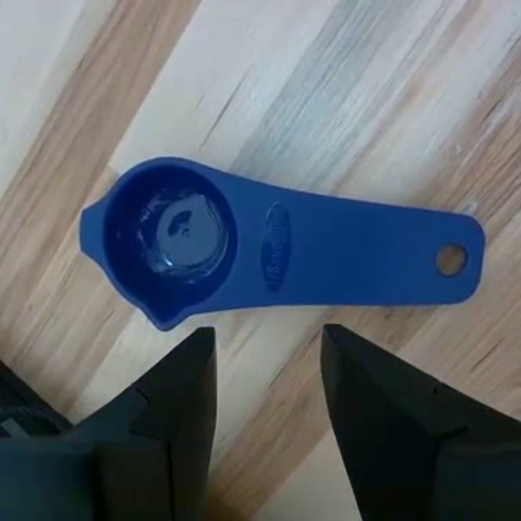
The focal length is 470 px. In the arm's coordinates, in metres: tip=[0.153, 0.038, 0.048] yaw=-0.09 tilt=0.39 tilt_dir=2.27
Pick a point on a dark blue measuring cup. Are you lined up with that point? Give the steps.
Dark blue measuring cup: at (209, 240)
Going straight down, the gripper lands at: (293, 314)
Error right in the image ~ -0.033 m
Error up in the image ~ 0.023 m
Image right, in the arm's axes = (cos(yaw), sin(yaw)) = (cos(-0.09), sin(-0.09)) = (0.996, -0.090)
Image up, in the arm's axes = (-sin(yaw), cos(yaw)) = (0.090, 0.996)
Move = error right * image right + error up * image up = -0.033 * (0.996, -0.090) + 0.023 * (0.090, 0.996) = (-0.031, 0.026) m
New position = tip + move = (0.153, 0.038) + (-0.031, 0.026) = (0.122, 0.064) m
Length of the move = sqrt((-0.031)**2 + 0.026**2) = 0.040 m
Lined up (within 0.02 m)? 0.040 >= 0.02, so no
